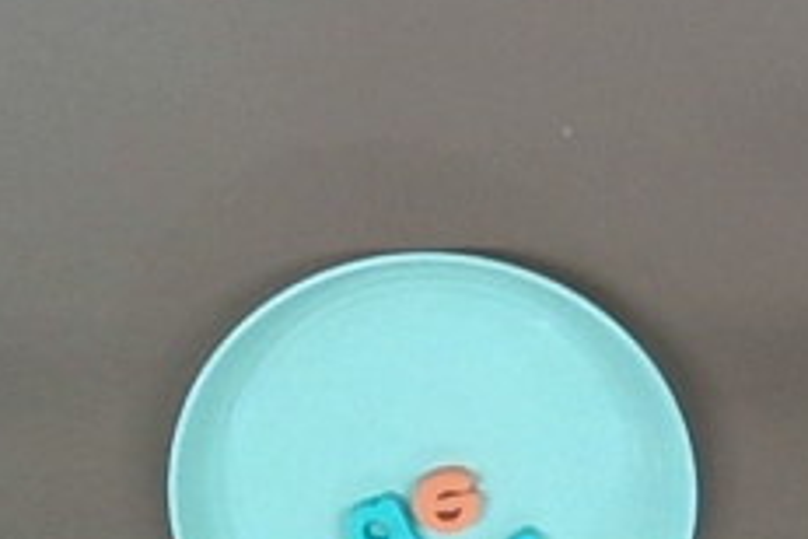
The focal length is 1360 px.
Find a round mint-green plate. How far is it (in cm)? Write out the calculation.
Location: (383, 369)
Endpoints: (169, 491), (694, 491)
Span in the image = 694 − 169 = 525 px
Actual span ≈ 19.8 cm
Depth = focal length × actual span ÷ span in the image = 1360 × 19.8 ÷ 525 = 51.3 cm
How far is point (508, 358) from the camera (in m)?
0.516
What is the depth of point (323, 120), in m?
0.497
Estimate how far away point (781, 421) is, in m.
0.527
